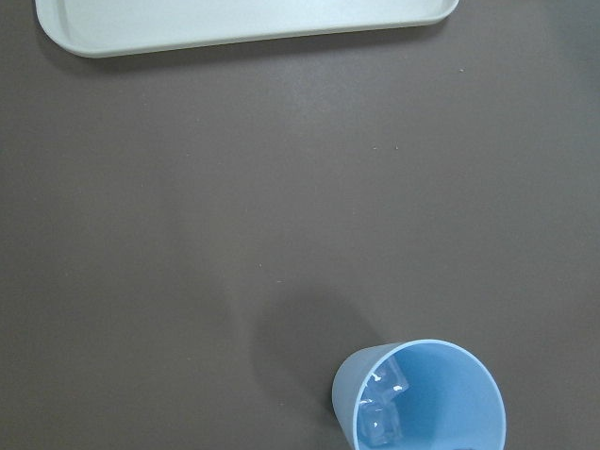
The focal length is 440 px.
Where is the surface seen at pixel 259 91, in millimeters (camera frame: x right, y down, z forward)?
(-28, -95, 311)

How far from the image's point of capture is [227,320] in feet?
0.91

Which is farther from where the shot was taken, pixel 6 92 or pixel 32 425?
pixel 6 92

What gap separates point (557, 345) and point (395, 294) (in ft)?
0.41

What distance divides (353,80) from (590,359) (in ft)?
0.87

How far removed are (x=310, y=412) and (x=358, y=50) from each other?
25.8 centimetres

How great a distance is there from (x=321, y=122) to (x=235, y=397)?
19.3 cm

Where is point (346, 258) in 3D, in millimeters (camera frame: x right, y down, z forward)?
(32, 23, 299)

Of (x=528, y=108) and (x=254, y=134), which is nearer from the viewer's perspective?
(x=254, y=134)

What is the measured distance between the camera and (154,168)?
11.35 inches

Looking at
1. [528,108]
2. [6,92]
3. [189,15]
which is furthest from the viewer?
[528,108]

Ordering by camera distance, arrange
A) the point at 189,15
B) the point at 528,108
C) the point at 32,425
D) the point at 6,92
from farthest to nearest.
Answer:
the point at 528,108, the point at 189,15, the point at 6,92, the point at 32,425

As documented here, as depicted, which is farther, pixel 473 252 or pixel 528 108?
pixel 528 108

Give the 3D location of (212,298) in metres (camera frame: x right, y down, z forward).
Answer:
(-0.055, 0.047, 0.279)

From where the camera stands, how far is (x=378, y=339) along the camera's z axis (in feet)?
0.96

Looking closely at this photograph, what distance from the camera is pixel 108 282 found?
270 millimetres

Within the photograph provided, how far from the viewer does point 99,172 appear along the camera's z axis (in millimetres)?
282

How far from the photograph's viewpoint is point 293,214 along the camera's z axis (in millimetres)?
298

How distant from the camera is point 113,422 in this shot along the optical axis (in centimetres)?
25.6

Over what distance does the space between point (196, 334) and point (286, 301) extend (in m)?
0.06

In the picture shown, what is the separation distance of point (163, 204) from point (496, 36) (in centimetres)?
29.2

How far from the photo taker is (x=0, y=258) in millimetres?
262

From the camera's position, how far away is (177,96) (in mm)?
300
